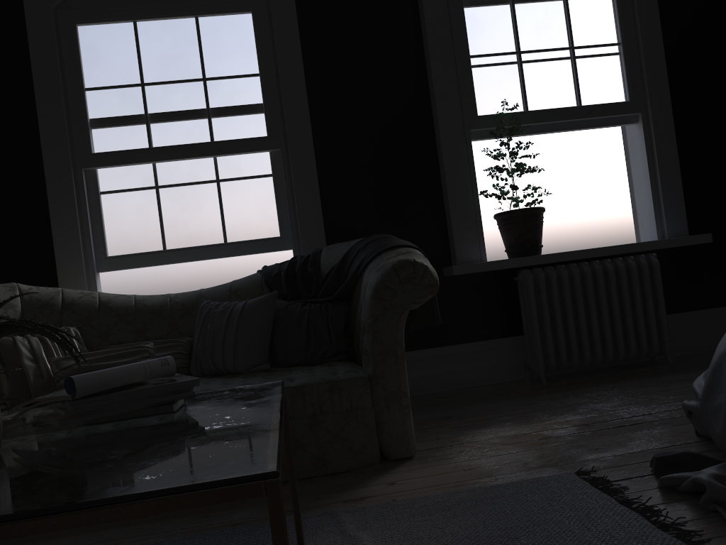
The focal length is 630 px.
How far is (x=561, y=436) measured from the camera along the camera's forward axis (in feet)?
9.98

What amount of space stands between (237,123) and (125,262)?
1265 mm

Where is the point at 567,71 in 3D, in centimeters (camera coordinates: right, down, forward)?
(156, -163, 480)

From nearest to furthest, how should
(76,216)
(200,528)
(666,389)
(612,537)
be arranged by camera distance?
(612,537) < (200,528) < (666,389) < (76,216)

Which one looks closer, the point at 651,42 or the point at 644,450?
the point at 644,450

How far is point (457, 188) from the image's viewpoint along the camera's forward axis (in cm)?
462

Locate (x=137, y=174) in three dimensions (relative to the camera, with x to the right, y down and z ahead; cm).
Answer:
(-160, -78, 446)

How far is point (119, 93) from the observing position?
4.40m

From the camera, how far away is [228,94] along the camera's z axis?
14.7 feet

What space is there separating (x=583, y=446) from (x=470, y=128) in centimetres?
265

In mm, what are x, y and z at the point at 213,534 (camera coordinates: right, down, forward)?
(-546, 909, 2298)

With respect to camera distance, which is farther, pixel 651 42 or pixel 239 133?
pixel 651 42

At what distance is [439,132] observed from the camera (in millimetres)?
4610

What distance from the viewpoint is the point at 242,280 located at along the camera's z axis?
13.1ft

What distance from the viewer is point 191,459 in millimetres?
1089

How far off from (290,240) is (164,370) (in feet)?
9.48

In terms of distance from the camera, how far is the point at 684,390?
3674 mm

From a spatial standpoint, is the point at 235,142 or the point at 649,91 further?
the point at 649,91

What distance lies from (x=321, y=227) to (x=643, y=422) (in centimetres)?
244

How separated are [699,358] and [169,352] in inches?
148

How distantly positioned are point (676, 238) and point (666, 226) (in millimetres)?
193

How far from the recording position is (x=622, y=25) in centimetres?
483

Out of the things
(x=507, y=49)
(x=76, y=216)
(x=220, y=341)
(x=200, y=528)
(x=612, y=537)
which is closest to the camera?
(x=612, y=537)
